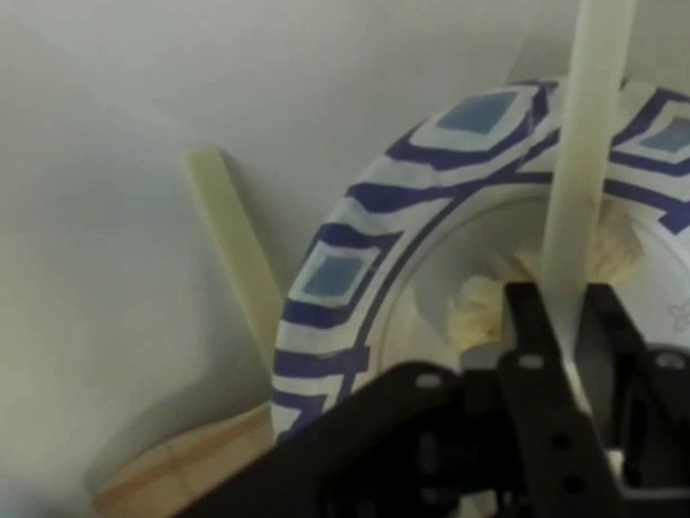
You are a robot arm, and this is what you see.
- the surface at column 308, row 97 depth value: 19.8 centimeters
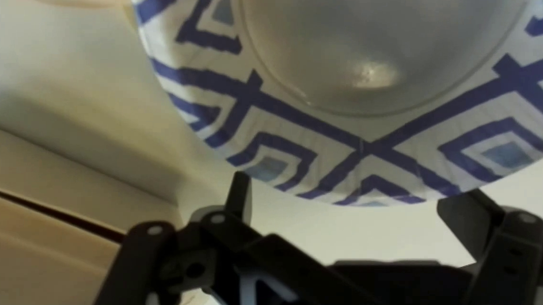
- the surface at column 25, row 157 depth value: 14.8 centimeters
